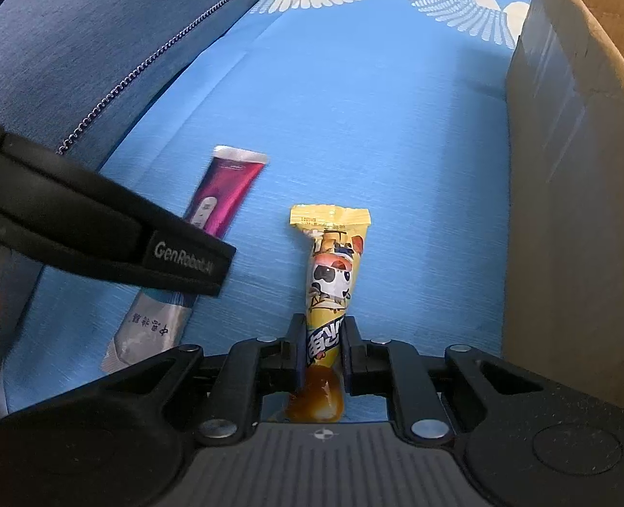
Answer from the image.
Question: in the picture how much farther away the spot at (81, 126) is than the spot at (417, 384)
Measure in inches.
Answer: 6.2

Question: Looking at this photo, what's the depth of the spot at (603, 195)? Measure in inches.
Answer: 3.6

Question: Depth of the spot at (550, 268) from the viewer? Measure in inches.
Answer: 5.1

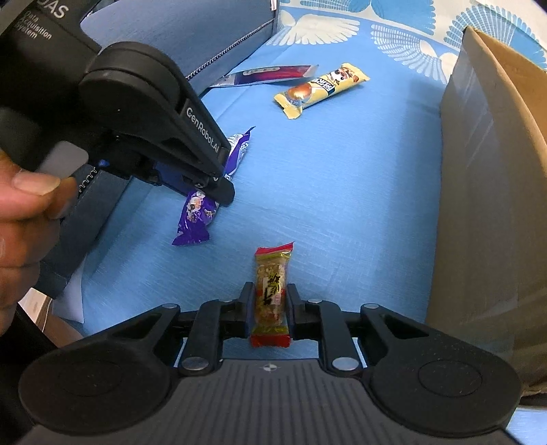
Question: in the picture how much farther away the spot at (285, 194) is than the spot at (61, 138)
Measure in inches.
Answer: 5.6

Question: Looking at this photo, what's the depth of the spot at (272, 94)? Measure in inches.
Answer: 11.5

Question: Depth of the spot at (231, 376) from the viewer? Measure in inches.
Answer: 2.1

